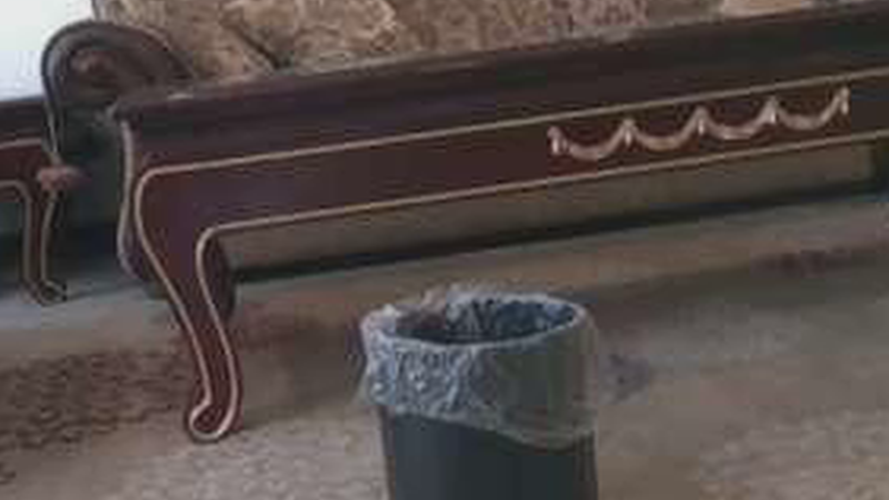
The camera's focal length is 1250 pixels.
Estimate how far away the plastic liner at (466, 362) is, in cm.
117.7
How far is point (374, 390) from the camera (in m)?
1.195
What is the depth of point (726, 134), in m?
1.825
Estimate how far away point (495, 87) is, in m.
1.776
